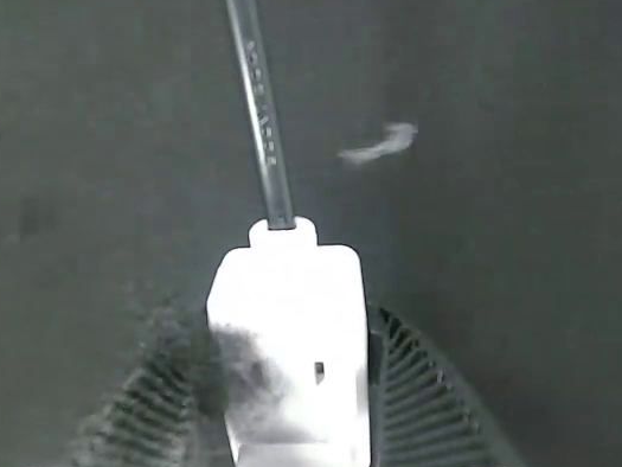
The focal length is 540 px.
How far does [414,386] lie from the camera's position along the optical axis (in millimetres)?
100

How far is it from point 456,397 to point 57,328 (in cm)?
11.7

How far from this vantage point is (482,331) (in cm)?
17.0

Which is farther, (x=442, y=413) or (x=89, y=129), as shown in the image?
(x=89, y=129)

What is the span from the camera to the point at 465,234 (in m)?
0.169

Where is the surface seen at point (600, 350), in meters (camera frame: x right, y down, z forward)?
(0.094, 0.038, 0.174)

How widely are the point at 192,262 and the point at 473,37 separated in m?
0.110

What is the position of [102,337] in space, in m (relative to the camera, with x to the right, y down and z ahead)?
(-0.061, 0.030, 0.159)

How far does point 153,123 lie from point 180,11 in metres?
0.034

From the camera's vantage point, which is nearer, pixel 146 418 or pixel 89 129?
pixel 146 418

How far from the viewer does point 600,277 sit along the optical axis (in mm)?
174

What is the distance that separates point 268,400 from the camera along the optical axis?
112 millimetres

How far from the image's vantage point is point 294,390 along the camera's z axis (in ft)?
0.365

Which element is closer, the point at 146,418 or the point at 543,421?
the point at 146,418

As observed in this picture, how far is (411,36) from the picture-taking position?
6.53 inches

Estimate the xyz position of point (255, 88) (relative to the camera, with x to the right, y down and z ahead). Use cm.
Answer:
(-1.1, -2.9, 10.8)

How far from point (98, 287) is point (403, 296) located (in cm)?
9.1

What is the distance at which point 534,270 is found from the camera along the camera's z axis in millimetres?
171

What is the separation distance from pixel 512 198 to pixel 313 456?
10.3 centimetres

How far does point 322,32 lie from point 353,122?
0.092 ft

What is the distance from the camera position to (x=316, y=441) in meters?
0.114
